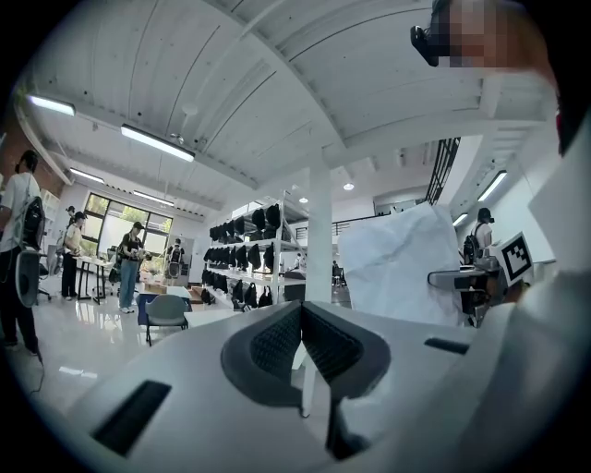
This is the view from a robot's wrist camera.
What is the depth value of pixel (214,286) (feet)? Round it. Answer in a sentence.
=> The distance from the camera to pixel (214,286) comes out to 6 feet.
What is the depth value of pixel (342,145) (feet)? Round it. Answer in a sentence.
=> The distance from the camera to pixel (342,145) comes out to 5 feet.
What is the depth value of pixel (211,184) (feet)? Round it. Answer in a sentence.
=> The distance from the camera to pixel (211,184) comes out to 9 feet.
What is the depth value of pixel (374,131) (feet)? Round it. Answer in a sentence.
=> The distance from the camera to pixel (374,131) comes out to 5 feet.
What is the depth value of pixel (416,196) (feet)? Round it. Answer in a sentence.
=> The distance from the camera to pixel (416,196) comes out to 18 feet.
